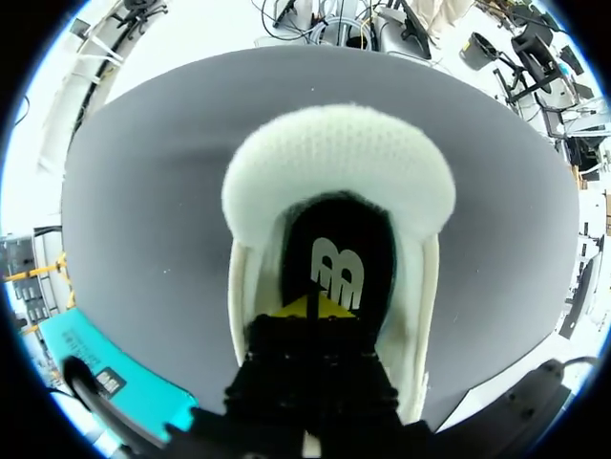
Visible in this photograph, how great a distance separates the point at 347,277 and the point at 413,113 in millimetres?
143

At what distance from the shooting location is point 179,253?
0.15 m

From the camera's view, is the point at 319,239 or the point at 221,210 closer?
the point at 319,239

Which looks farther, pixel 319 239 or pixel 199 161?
pixel 199 161

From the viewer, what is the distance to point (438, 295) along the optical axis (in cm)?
14.2

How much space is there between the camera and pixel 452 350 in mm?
145

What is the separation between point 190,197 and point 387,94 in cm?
18.6

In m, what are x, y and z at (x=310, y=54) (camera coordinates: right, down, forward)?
(0.001, -0.156, 0.134)

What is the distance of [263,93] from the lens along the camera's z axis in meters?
0.14

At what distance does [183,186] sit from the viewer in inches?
5.69

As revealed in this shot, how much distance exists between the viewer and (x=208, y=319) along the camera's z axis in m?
0.15

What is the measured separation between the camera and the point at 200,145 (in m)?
0.14

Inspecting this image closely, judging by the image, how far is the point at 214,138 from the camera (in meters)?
0.14

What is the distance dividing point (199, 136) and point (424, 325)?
0.657ft

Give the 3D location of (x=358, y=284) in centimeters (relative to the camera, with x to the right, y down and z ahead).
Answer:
(2.7, 3.3, 10.6)

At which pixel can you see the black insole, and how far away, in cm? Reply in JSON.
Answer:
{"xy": [338, 245], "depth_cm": 10.8}

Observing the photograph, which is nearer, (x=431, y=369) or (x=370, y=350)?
(x=370, y=350)
